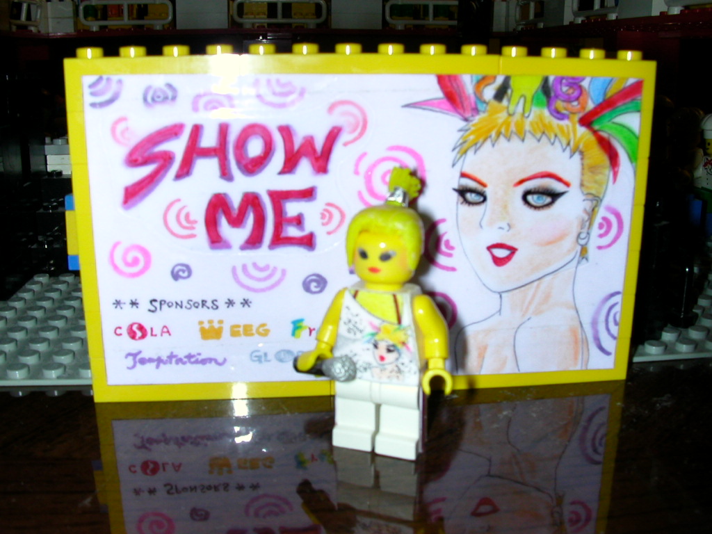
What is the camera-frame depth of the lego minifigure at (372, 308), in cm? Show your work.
Opposite edges: (421, 218), (333, 445)
True size across the line of sight: about 4.2 cm
Size in the image = sqrt((421 - 333)^2 + (445 - 218)^2) = 243 px
Focal length: about 760 px
Distance from the camera = focal length * true size / size in the image = 760 * 4.2 / 243 = 13.1 cm
